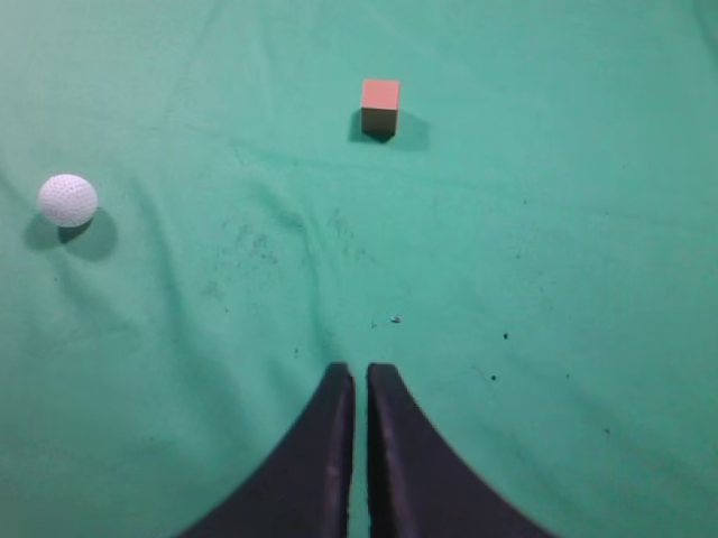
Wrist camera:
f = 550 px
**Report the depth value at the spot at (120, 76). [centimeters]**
51.6 centimeters.

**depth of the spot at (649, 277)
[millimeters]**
409 millimeters.

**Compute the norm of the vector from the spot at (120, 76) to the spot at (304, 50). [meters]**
0.173 meters.

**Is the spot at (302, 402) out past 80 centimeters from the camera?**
Nope.

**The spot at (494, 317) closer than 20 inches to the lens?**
Yep.

